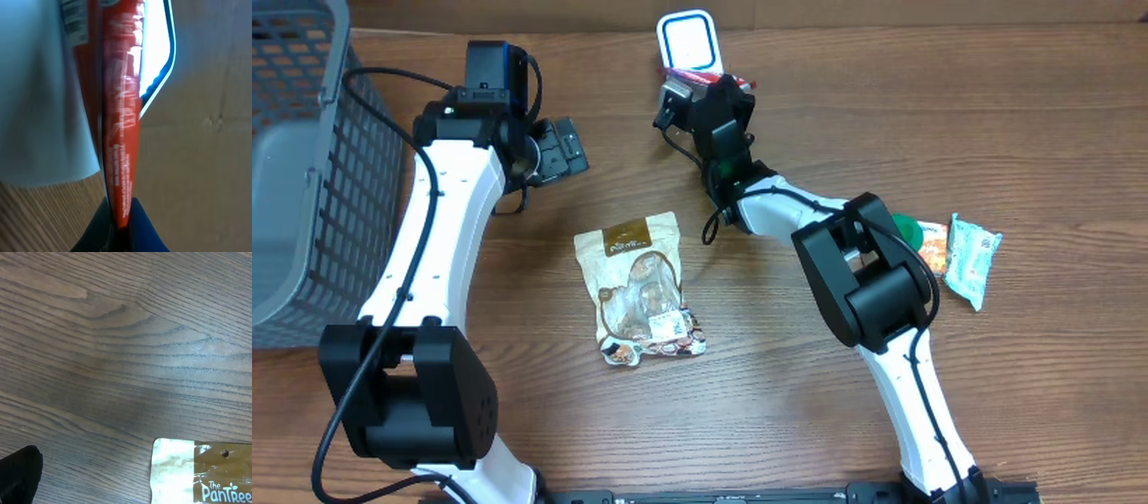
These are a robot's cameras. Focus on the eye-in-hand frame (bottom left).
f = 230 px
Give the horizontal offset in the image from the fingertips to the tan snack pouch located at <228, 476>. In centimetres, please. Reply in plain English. With respect to the gripper tips, the lateral displacement of the tan snack pouch located at <228, 476> is 7.9 centimetres right.
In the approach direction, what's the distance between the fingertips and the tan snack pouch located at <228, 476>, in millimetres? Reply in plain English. Along the gripper's pointing direction, the tan snack pouch located at <228, 476> lies ahead of the fingertips by 111 millimetres.
